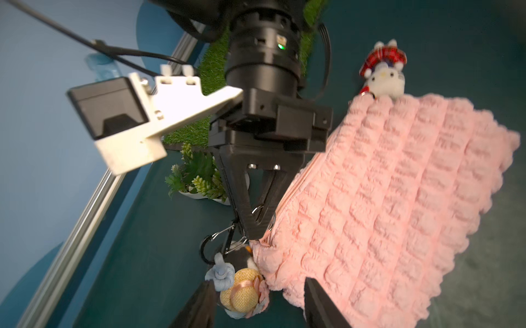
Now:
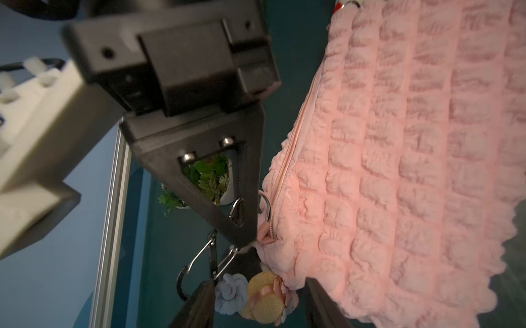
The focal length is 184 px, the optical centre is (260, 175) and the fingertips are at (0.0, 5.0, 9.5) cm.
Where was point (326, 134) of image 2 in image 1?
[329, 180]
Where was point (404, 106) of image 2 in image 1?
[388, 181]
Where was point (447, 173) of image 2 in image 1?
[405, 237]
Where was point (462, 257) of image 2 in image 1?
[401, 299]
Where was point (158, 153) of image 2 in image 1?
[239, 157]
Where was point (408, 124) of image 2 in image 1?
[388, 194]
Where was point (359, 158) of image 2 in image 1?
[348, 206]
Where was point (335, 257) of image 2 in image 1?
[312, 274]
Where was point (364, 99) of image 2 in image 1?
[363, 165]
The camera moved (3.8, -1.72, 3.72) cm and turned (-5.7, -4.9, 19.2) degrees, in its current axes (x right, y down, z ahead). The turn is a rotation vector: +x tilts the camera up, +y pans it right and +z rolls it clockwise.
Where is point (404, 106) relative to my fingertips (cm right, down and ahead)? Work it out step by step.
Same point in image 1: (388, 181)
Lens distortion: small, but non-square pixels can throw off triangulation
Estimated depth ≈ 15.5 cm
Right of the camera ≈ 12.2 cm
Down from the camera ≈ -5.5 cm
From the fingertips = (right, down, depth) − fingertips = (12.2, -5.5, 15.5) − (0.0, 5.0, 9.5) = (12.2, -10.5, 6.0) cm
Would closing now pinch that exact spot? no
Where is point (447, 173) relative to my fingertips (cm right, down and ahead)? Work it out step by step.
Same point in image 1: (405, 237)
Lens distortion: small, but non-square pixels can throw off triangulation
Estimated depth ≈ 13.4 cm
Right of the camera = (x − centre x) × depth / focal length = (447 − 260) × 13.4 / 184 = 13.6 cm
Down from the camera = (y − centre y) × depth / focal length = (173 − 175) × 13.4 / 184 = -0.1 cm
From the fingertips = (right, down, depth) − fingertips = (13.6, -0.1, 13.4) − (0.0, 5.0, 9.5) = (13.6, -5.1, 3.9) cm
Would closing now pinch that exact spot? no
